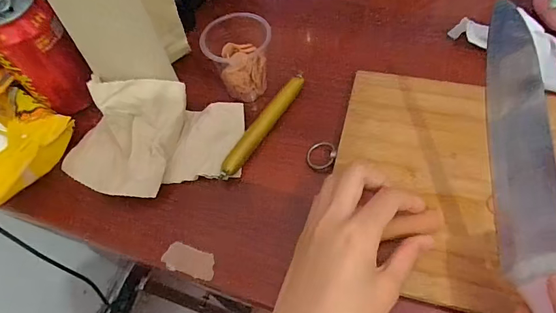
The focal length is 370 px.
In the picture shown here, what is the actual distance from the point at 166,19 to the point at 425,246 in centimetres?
29.7

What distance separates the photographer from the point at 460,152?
310 mm

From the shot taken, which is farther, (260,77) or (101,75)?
(260,77)

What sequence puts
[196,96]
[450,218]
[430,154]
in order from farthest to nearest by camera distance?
[196,96] > [430,154] > [450,218]

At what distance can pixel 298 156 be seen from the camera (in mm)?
339

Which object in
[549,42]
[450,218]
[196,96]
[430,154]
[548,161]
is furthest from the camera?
[196,96]

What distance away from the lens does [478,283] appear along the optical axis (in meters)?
0.26

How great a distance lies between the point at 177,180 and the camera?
32.9cm

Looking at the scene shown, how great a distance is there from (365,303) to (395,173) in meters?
0.12

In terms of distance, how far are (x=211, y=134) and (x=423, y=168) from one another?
0.630 ft

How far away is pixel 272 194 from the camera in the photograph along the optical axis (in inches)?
12.78

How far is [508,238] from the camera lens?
22.7 centimetres

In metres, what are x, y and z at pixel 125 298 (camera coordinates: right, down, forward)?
(-0.401, 0.374, 0.968)

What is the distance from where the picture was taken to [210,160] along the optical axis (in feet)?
1.11

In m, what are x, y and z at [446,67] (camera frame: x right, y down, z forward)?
(0.169, -0.089, 0.367)

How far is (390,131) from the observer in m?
0.33

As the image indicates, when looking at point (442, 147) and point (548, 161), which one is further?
point (442, 147)

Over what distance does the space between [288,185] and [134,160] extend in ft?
0.46

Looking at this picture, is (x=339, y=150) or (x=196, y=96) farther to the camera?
(x=196, y=96)

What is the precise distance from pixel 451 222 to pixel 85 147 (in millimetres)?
333

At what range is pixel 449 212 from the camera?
0.935 feet

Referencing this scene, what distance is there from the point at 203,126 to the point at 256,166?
0.06 m

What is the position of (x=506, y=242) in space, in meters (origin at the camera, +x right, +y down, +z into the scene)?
(0.142, 0.054, 0.228)
